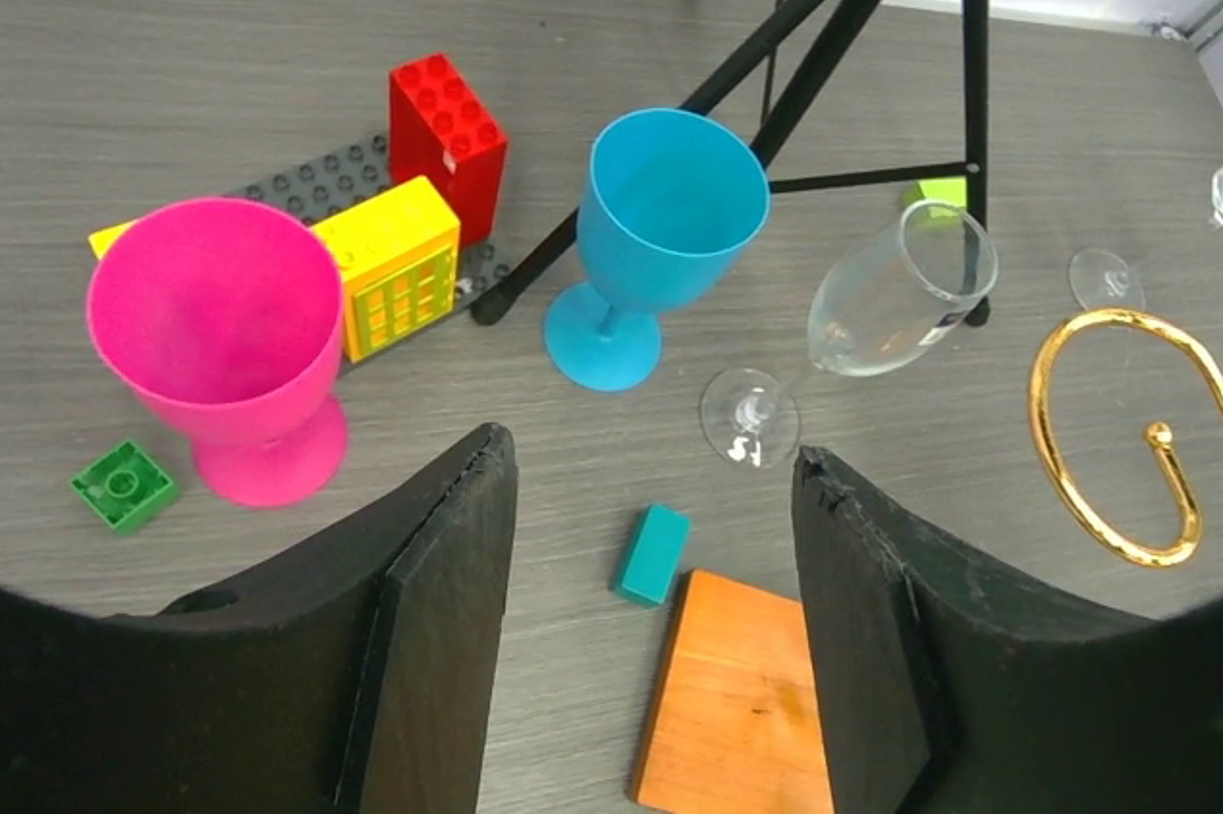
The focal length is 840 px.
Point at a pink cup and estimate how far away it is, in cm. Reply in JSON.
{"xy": [215, 292], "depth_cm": 34.7}
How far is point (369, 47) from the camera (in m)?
0.557
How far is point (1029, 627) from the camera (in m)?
0.064
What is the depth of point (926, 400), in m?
0.579
